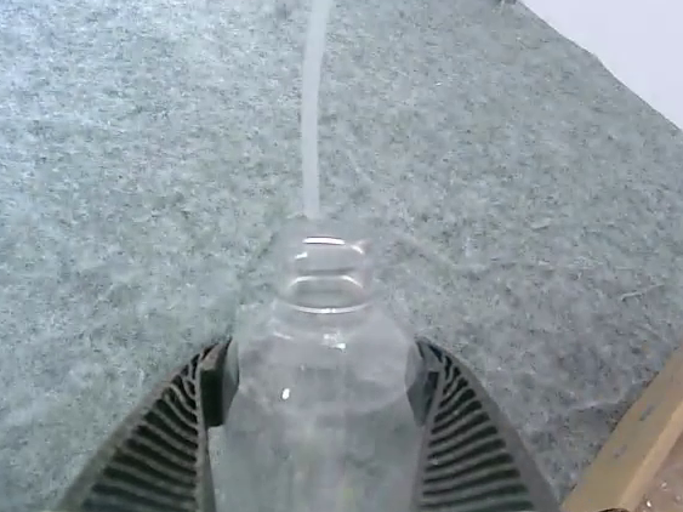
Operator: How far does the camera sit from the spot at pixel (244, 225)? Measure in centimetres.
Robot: Approximately 26.4 centimetres.
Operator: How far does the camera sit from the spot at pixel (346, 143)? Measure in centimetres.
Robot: Approximately 31.2 centimetres.
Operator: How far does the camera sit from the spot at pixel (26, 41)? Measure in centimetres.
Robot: Approximately 31.5 centimetres.
